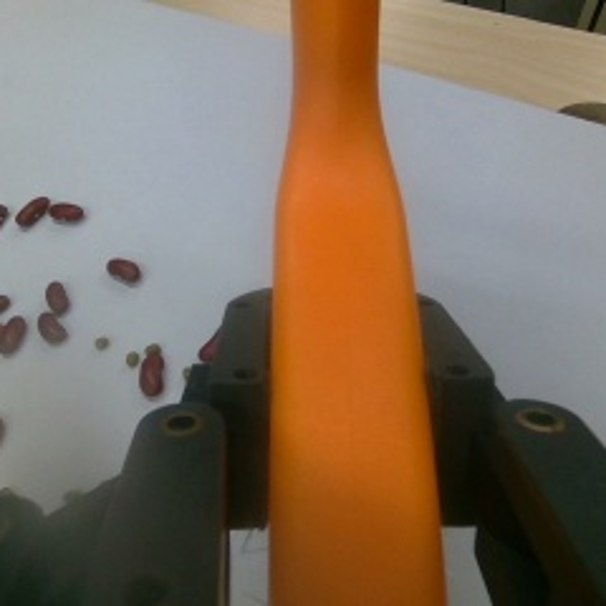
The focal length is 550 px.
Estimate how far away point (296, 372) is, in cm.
8.0
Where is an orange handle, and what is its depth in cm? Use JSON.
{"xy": [352, 496], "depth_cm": 7.0}
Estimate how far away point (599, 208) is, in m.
0.215
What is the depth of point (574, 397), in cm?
17.6
